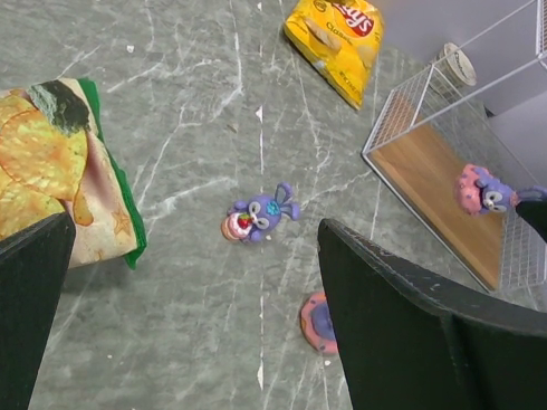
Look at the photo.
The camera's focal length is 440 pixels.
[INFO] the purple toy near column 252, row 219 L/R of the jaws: right
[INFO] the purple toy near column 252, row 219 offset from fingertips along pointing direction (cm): 16
